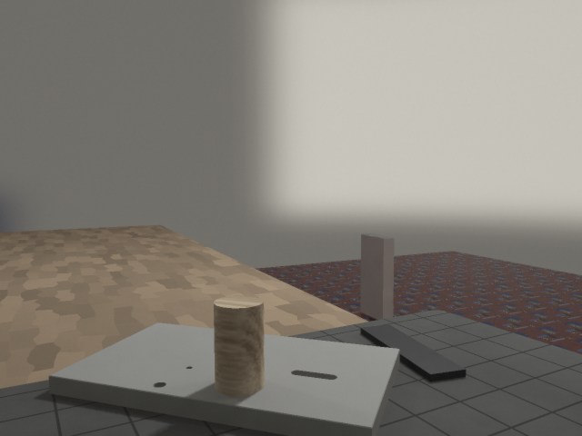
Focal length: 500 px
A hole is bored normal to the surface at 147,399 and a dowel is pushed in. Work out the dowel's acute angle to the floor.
0°

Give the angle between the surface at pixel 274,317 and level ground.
0°

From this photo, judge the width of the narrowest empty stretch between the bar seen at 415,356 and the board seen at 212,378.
4 millimetres

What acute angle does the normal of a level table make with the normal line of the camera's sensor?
85°

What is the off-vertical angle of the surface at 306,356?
90°

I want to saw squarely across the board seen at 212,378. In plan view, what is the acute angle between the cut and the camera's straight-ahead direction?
19°

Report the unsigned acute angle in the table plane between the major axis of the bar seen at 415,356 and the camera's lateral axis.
72°

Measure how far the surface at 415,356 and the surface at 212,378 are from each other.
158 millimetres

